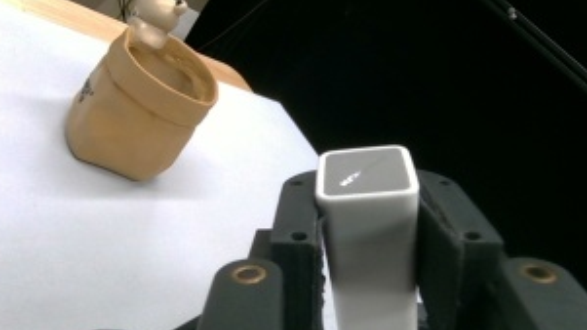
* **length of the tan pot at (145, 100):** 100 mm
